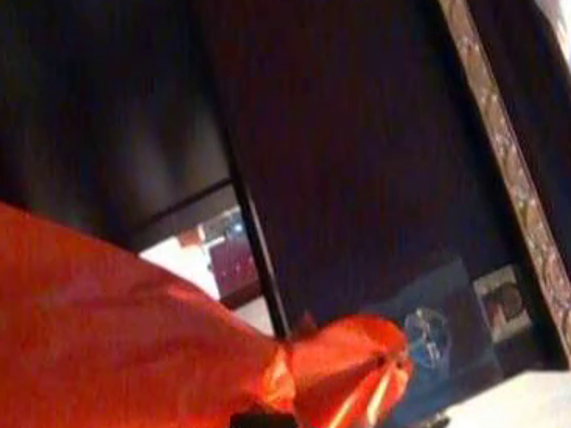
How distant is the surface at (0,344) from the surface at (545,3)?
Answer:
30.0 cm
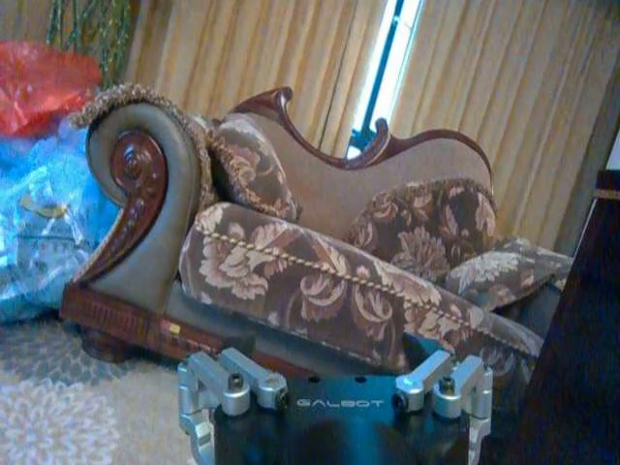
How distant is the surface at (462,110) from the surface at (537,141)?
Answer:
71.4 cm
